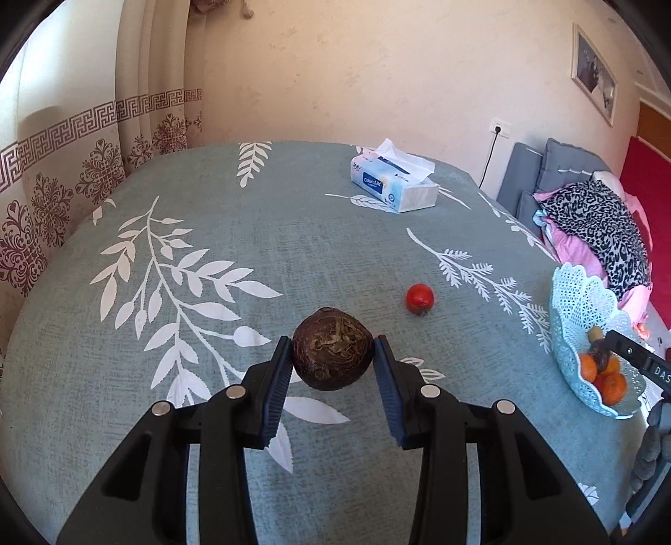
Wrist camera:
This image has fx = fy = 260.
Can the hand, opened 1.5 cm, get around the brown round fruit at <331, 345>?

no

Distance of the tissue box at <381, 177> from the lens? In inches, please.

14.1 in

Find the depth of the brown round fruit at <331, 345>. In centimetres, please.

10.9 cm

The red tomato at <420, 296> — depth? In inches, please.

8.6 in

